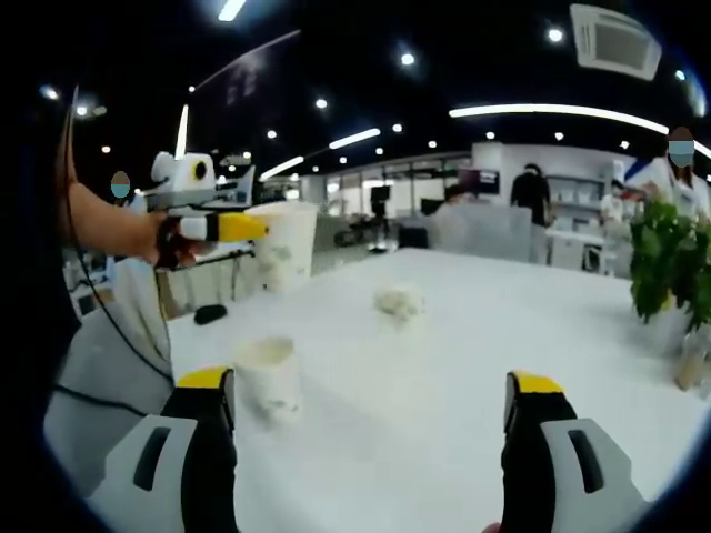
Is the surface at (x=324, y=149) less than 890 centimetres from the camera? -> yes
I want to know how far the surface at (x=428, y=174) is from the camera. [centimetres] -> 530.6 centimetres
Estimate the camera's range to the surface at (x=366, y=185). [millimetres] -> 5648 millimetres
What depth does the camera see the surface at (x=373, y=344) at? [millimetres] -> 406 millimetres
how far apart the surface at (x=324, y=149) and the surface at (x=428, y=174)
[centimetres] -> 256.4 centimetres
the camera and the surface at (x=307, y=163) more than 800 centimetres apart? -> no
